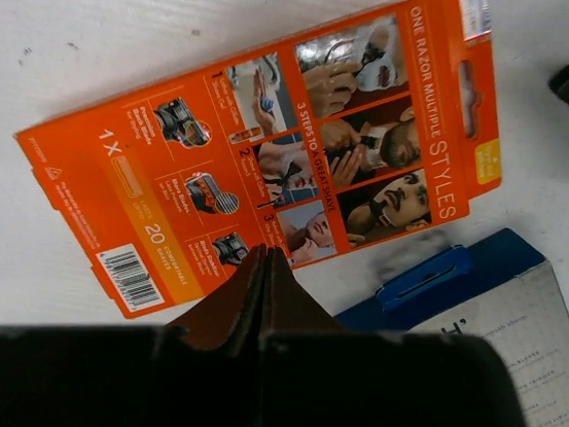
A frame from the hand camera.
Operator: Estimate depth: the point at (533, 11).
A. 6.8in B. 3.8in C. 12.3in D. 2.1in
Robot: A. 6.8in
Operator: What depth would a depth sensor at the camera report for the point at (105, 307)?
A. 8.7in B. 16.0in C. 4.8in
Robot: A. 8.7in
Operator: Give me the range from the camera to the point at (362, 225).
A. 4.5in B. 7.2in
Robot: B. 7.2in
